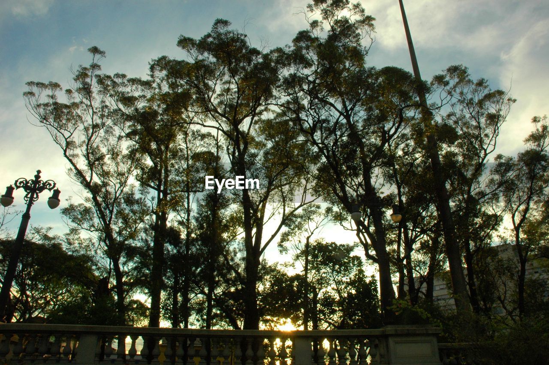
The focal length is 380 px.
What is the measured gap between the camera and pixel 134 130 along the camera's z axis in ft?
83.5

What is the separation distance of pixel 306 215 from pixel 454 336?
16303 mm

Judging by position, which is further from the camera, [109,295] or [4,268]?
[4,268]

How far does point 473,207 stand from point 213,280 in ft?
46.3

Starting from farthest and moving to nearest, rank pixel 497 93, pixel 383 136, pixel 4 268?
pixel 4 268 > pixel 497 93 > pixel 383 136

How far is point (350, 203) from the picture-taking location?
1805cm

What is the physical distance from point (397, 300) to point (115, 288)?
18761 millimetres

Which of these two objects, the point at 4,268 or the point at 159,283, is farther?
the point at 4,268

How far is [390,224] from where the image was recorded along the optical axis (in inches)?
797

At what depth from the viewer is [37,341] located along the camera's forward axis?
6848 mm

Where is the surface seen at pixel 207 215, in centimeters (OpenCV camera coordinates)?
(-379, 187, 2130)

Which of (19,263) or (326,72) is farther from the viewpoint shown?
(19,263)

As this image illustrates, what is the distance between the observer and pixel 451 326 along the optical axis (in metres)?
8.34

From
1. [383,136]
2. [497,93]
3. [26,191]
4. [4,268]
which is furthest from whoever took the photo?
[4,268]

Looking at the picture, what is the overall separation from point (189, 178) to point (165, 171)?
2.64m

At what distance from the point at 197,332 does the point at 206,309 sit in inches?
502

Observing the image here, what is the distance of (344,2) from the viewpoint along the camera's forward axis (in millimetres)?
20016

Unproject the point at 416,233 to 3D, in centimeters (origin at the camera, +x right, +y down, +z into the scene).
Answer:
(741, 268, 1962)

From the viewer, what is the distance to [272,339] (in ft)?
25.2

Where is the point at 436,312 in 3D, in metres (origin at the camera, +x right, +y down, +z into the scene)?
(6.45, 5.18, 14.97)

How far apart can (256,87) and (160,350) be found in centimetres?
1567

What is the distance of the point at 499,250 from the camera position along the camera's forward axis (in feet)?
83.6

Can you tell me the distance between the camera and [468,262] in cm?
2019
